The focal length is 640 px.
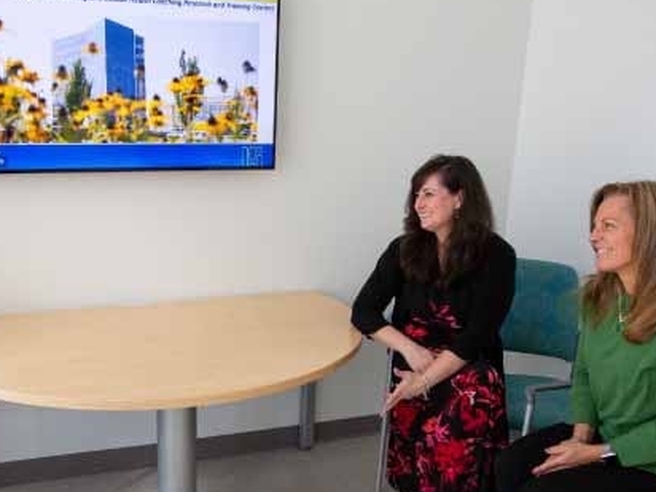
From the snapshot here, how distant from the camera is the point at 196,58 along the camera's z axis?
2.37 meters

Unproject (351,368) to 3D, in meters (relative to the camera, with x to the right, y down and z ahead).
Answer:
(0.09, 0.57, 3.03)

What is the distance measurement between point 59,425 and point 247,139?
4.54 feet

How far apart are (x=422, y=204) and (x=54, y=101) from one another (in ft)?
4.30

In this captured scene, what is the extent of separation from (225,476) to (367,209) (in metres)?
1.30

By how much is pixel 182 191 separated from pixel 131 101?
0.40m

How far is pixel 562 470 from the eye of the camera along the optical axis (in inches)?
72.8

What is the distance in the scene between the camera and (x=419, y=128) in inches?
116

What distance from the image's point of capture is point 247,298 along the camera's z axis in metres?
2.61

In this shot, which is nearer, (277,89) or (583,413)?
(583,413)

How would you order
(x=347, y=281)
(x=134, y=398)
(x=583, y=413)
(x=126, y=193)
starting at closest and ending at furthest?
(x=134, y=398) < (x=583, y=413) < (x=126, y=193) < (x=347, y=281)

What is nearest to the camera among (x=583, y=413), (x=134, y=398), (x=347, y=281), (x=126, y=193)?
(x=134, y=398)

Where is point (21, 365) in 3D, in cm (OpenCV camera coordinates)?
(-88, 35, 173)

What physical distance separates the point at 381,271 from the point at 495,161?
112 centimetres

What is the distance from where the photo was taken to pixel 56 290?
2.33 m

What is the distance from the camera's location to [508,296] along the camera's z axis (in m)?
2.22

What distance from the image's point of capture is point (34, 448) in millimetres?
2431

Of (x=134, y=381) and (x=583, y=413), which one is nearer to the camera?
(x=134, y=381)

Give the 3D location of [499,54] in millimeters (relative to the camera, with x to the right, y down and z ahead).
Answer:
(727, -838, 3044)

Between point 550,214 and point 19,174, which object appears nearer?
point 19,174

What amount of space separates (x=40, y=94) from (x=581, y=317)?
1884mm

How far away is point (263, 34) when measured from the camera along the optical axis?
2465mm

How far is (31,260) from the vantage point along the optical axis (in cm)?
226
